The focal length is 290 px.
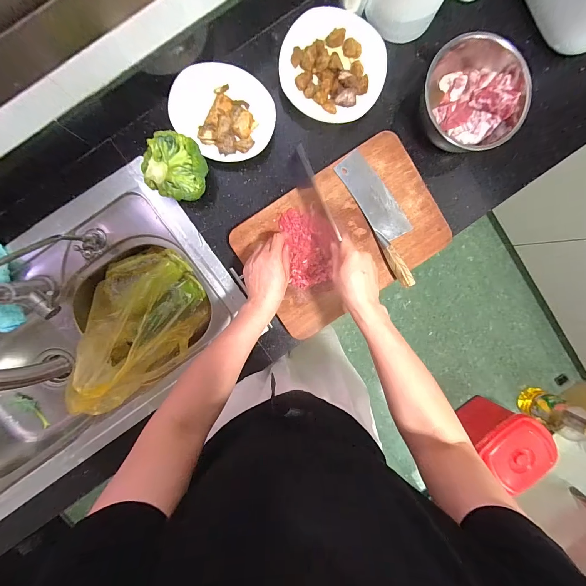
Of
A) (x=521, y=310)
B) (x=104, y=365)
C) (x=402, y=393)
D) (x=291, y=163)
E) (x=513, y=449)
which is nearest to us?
(x=402, y=393)

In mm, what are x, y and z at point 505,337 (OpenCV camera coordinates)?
(1050, 218, 1436)

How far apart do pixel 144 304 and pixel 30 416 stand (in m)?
0.500

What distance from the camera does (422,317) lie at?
4.617ft

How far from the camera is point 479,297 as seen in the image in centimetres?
142.0

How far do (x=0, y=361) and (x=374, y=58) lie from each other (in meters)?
1.125

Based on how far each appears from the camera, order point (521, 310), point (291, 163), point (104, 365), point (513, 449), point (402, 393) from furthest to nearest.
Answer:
1. point (521, 310)
2. point (513, 449)
3. point (291, 163)
4. point (104, 365)
5. point (402, 393)

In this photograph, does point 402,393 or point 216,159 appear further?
point 216,159

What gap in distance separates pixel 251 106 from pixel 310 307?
1.350 feet

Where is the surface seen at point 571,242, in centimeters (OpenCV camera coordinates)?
(104.7, -19.0, 109.4)

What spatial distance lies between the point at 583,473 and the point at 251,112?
2.018 m

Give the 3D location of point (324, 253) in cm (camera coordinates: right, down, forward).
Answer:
(6.2, -7.7, 57.6)

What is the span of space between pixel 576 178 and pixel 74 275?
1448 millimetres

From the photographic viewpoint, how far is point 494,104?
542 mm

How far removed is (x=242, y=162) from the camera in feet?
1.905

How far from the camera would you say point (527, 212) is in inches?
45.94

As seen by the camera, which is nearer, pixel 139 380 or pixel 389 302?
pixel 139 380

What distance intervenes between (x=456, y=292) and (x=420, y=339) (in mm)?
286

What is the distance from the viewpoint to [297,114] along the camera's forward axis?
1.914ft

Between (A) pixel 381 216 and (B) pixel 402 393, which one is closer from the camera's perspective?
(B) pixel 402 393

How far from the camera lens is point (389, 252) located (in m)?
0.578

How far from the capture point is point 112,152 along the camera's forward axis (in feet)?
1.841

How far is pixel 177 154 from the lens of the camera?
498 mm
